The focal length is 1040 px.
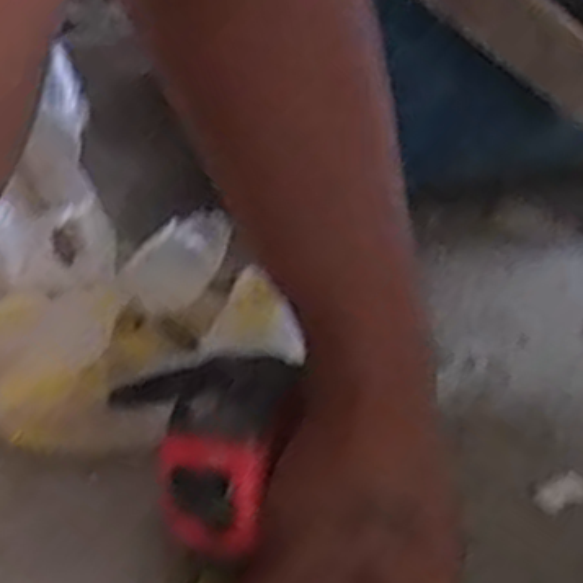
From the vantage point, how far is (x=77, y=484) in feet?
1.46

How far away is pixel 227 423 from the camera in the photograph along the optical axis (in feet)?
1.23

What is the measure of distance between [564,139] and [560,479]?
0.664 ft

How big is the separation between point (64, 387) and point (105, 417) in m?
0.02

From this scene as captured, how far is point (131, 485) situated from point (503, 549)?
15.8cm

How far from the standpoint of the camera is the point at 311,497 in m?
0.36

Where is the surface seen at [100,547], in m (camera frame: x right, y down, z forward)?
(-0.076, 0.101, 0.427)

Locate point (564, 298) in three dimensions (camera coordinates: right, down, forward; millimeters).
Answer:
(154, 3, 589)

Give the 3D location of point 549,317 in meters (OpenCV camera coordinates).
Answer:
(0.142, 0.014, 0.573)

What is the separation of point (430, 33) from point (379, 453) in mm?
259

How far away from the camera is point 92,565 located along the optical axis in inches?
16.55

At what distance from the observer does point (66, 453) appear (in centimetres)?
45.5

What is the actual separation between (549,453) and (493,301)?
0.362ft

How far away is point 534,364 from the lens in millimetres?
543

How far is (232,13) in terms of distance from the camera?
11.82 inches

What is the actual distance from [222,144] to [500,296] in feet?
0.98

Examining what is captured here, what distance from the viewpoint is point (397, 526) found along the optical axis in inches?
13.56

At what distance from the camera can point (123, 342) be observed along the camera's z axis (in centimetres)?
51.6
